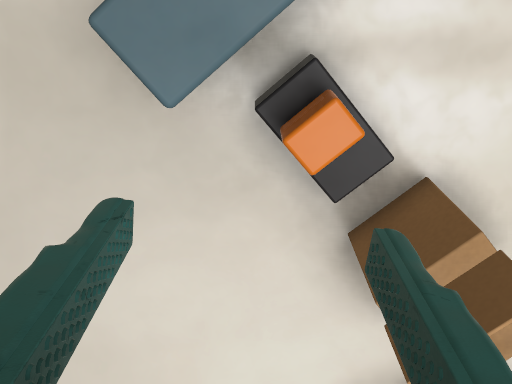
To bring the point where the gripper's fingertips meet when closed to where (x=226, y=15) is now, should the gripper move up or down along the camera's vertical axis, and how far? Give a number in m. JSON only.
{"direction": "up", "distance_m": 0.129}

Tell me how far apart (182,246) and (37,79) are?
21.6 cm

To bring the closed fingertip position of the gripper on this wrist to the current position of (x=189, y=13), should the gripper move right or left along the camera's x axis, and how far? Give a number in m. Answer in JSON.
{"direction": "left", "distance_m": 0.042}

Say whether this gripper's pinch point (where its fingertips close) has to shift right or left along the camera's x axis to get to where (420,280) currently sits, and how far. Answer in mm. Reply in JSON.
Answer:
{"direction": "right", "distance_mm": 46}

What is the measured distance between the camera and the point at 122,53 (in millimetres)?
323

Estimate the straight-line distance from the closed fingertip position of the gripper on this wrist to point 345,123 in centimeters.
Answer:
22.9

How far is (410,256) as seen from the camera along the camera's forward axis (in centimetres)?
14.7

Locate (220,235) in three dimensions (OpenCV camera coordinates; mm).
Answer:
(-38, 46, 515)

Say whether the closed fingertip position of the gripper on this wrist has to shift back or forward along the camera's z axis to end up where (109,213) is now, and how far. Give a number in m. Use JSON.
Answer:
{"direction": "back", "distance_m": 0.019}

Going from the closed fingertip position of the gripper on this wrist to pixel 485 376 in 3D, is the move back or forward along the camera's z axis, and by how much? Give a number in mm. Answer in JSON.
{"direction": "back", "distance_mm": 70}

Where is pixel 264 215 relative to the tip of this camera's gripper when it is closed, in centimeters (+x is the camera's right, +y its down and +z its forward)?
(1.0, 0.9, 34.0)

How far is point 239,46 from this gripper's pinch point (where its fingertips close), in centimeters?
19.2

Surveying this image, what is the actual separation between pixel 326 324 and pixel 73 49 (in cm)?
39.1

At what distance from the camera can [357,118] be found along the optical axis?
43.2 cm

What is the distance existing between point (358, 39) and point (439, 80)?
8.7cm

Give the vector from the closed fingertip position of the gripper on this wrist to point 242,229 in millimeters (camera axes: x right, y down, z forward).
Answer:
(-13, 24, 345)

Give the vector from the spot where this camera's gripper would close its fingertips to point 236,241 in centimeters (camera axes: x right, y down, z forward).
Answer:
(-1.9, 3.8, 35.0)

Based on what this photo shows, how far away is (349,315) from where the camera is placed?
55.2cm

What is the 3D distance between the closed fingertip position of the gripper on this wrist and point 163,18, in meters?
0.20

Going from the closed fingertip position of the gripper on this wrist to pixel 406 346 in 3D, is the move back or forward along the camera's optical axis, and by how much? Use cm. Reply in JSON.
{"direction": "back", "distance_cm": 4.3}
